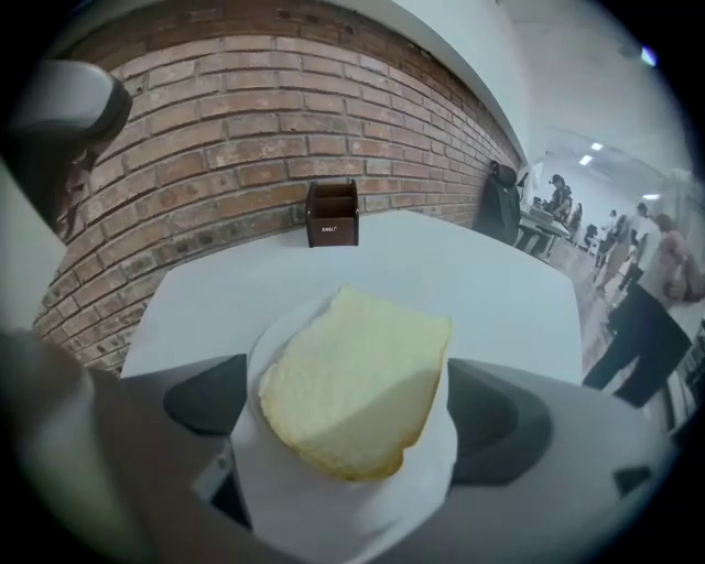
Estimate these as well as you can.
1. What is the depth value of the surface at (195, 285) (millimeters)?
240 millimeters
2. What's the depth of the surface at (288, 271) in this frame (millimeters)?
263 millimeters
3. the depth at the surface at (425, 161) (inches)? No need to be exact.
22 inches
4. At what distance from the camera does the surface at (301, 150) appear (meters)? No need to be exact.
0.34 meters
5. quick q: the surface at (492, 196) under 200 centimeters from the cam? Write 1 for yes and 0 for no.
1
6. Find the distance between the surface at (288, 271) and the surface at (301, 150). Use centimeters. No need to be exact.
32 centimeters
